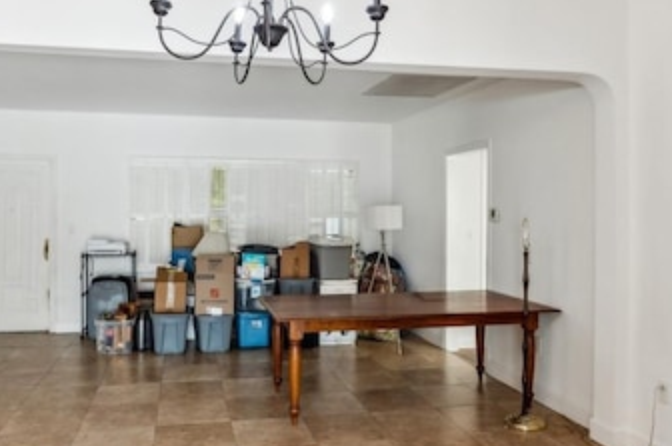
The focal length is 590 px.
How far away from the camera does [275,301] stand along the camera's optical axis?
16.1 ft

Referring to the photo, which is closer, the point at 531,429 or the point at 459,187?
the point at 531,429

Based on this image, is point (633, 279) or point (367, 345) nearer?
point (633, 279)

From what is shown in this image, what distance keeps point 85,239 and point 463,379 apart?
452 centimetres

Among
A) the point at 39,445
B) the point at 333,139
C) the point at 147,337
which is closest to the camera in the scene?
the point at 39,445

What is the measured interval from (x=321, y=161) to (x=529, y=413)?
4.14 meters

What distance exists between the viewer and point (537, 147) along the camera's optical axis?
4725 mm

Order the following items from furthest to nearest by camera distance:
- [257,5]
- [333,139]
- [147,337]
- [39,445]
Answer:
1. [333,139]
2. [147,337]
3. [39,445]
4. [257,5]

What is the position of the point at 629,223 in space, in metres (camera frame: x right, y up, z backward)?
(1.81, 0.01, -3.79)

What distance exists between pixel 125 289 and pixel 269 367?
1.91 meters

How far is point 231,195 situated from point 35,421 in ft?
12.2

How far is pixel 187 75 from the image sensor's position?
4.79 meters

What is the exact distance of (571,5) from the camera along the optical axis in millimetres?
3617

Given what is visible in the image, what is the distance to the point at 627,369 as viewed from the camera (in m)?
3.86

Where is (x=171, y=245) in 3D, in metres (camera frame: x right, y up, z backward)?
(-2.01, -0.26, -6.98)

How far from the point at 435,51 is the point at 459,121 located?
2.73m

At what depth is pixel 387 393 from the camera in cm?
491

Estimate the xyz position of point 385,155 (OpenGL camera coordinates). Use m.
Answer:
(0.62, 0.91, -7.79)

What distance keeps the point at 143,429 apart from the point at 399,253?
4169 mm

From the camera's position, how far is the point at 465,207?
6.36 meters

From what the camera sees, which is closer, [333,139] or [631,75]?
[631,75]

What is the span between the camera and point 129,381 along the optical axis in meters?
5.07

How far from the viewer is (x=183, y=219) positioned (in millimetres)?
7080
